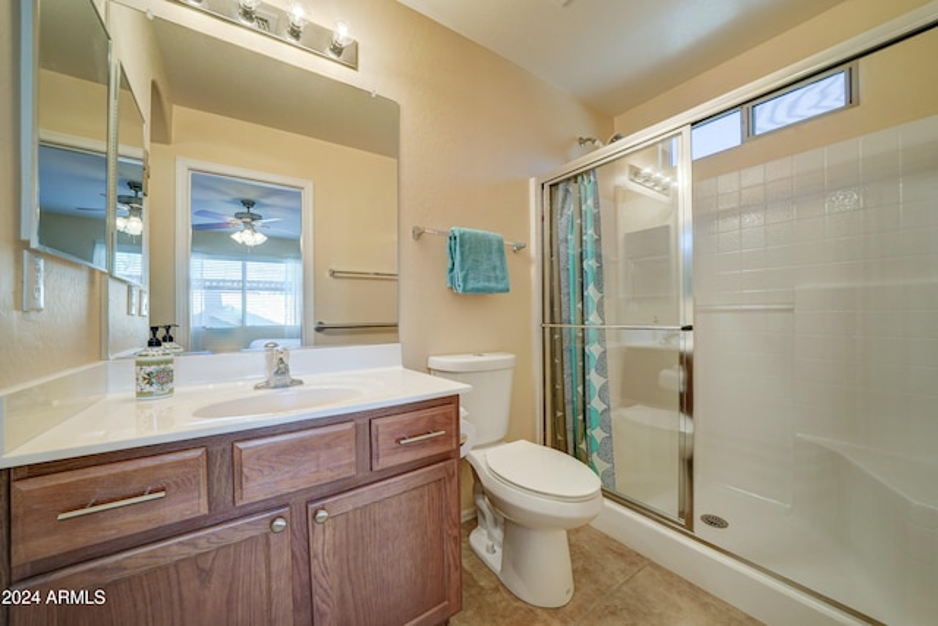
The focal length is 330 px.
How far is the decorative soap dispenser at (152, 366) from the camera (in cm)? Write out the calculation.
Edge pixels: (154, 325), (154, 398)
Physical span ≈ 20.6 cm
Apparent span = 398 - 325 = 73 px
Depth = focal length × physical span / apparent span = 330 × 20.6 / 73 = 93.1 cm
